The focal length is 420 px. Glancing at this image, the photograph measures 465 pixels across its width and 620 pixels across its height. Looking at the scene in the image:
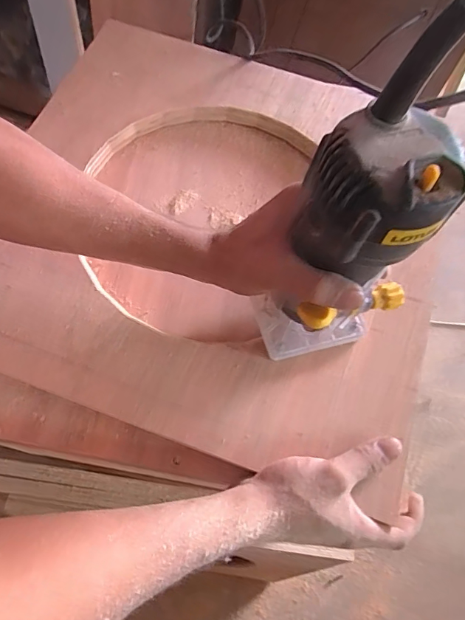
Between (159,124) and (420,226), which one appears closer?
(420,226)

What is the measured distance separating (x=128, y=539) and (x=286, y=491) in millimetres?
123

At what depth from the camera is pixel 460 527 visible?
1009 mm

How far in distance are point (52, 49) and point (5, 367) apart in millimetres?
736

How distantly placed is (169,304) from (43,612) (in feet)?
0.864

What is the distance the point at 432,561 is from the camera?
0.969m

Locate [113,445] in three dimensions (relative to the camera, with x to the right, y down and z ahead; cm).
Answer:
(-10.1, 11.4, 34.7)

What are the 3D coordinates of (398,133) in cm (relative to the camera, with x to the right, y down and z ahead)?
(8.4, -9.0, 22.6)

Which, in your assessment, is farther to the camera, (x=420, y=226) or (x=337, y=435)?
(x=337, y=435)

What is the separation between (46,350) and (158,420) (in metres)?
0.113

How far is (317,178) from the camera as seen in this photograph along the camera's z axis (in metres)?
0.235

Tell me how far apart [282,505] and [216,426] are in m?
0.078

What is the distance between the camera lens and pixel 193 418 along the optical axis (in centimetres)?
34.6

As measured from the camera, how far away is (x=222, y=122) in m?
0.500

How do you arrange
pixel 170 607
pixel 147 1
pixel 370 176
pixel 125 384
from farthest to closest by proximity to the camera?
pixel 170 607, pixel 147 1, pixel 125 384, pixel 370 176

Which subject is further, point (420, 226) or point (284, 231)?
point (284, 231)

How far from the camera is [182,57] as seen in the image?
1.678 ft

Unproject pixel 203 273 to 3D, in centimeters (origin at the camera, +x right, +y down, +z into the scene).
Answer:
(-2.4, -2.9, 33.5)

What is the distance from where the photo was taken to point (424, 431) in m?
1.082

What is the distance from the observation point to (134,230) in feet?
1.035

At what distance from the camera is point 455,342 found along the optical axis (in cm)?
121.0

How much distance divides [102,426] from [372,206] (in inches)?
10.62

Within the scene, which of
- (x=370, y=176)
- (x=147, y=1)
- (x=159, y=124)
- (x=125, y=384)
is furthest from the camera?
(x=147, y=1)
